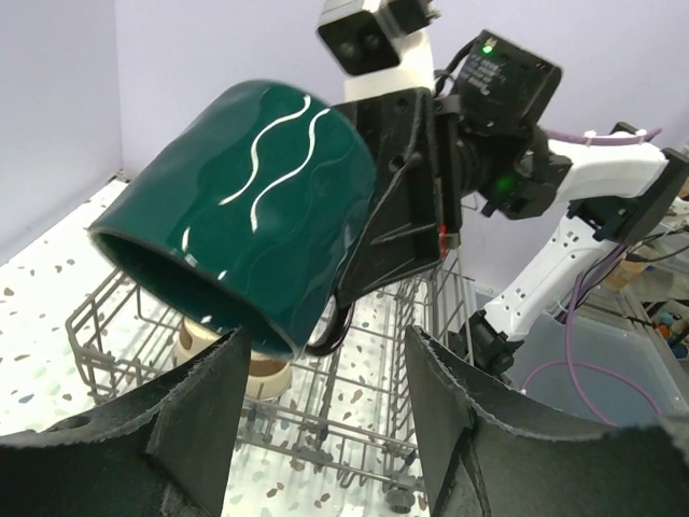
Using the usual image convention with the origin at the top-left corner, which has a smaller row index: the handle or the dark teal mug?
the dark teal mug

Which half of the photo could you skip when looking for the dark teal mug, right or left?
right

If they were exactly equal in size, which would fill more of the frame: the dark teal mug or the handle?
the dark teal mug

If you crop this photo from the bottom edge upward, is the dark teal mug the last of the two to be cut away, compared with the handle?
yes

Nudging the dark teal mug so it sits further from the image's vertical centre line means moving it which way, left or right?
left

